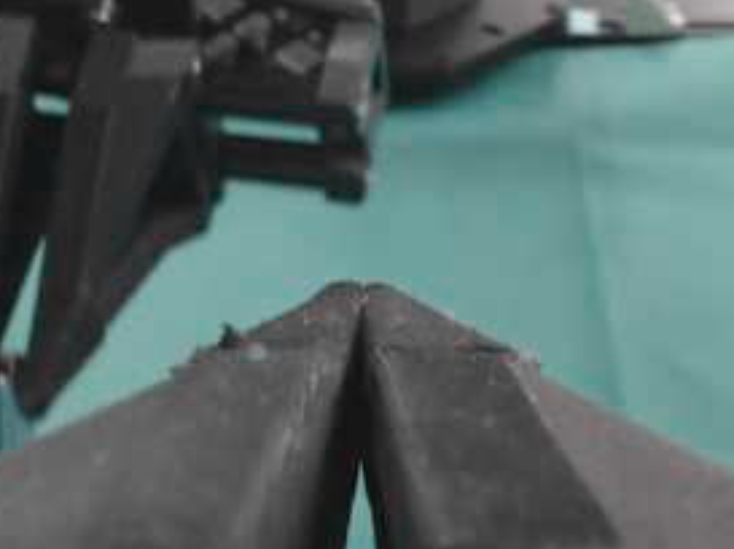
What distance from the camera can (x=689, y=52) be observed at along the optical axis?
0.659 meters

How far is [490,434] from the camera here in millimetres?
82

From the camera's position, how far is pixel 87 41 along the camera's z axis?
337mm

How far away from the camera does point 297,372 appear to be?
0.306 ft

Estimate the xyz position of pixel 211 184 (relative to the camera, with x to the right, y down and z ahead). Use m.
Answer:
(-0.032, -0.019, 0.351)

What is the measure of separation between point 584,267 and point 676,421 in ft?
0.248

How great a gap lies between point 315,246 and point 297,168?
0.665 feet

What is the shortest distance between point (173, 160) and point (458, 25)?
0.324m

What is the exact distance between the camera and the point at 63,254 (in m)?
0.309

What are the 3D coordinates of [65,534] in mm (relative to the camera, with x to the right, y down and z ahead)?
(-11, 10, 65)

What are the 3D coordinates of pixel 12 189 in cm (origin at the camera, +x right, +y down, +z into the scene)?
(-6.7, -1.6, 32.0)

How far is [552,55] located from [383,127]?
0.092 meters

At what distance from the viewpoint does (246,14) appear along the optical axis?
353 millimetres

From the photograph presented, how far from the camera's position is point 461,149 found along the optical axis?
0.605 m

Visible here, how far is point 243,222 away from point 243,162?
0.694ft

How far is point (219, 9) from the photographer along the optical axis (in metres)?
0.352

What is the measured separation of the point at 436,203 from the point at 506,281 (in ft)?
0.154

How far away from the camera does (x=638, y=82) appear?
0.643 m
